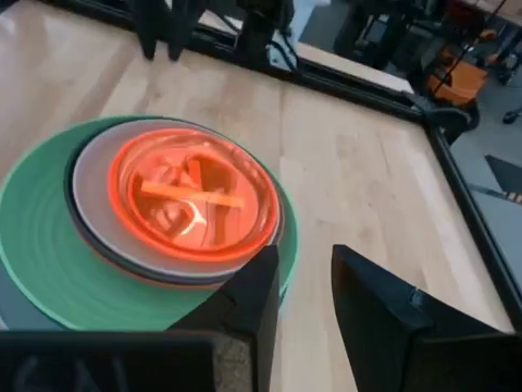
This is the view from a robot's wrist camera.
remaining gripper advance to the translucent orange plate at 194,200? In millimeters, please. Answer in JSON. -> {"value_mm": 211}
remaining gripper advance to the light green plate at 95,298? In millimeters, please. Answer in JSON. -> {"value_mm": 123}
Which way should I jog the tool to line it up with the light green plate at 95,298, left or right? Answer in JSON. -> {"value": "left"}
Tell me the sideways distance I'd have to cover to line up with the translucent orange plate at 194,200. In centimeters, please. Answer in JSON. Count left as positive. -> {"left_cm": 8.0}
